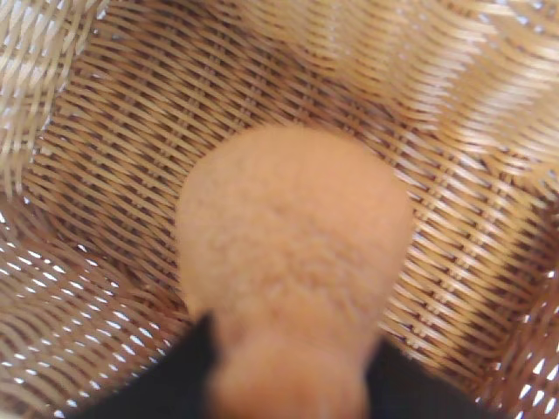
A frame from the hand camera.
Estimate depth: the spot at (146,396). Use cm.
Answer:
The spot at (146,396) sits about 7.2 centimeters away.
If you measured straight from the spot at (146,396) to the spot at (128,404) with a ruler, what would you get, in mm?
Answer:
~5 millimeters
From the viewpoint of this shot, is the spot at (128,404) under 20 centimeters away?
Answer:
yes
